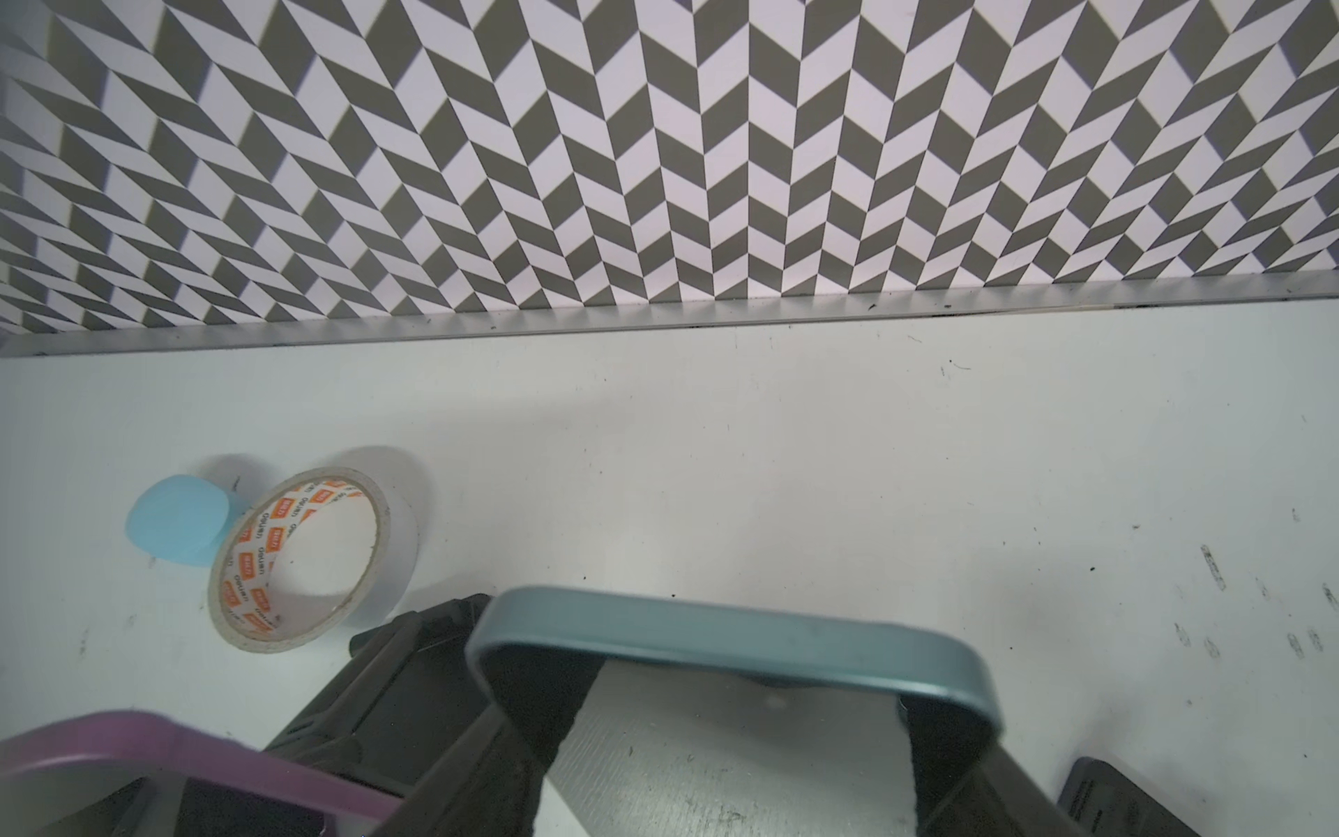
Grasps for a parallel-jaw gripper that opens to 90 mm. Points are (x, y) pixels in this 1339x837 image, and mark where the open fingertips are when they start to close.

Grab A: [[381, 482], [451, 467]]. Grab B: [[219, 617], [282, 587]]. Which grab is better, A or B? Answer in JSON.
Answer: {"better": "B", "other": "finger_hits_object"}

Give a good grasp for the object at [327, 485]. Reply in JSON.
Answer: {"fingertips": [[254, 677], [301, 604]]}

